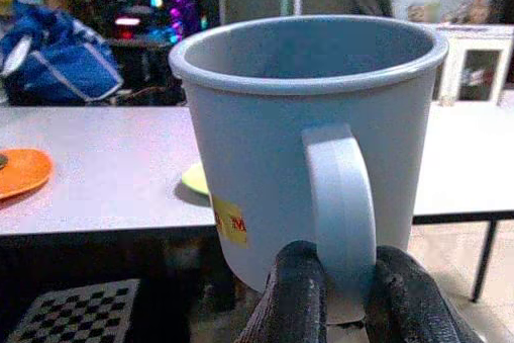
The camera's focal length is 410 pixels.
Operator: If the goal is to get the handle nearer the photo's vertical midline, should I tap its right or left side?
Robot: Right.
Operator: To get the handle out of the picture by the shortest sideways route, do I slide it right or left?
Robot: Right.
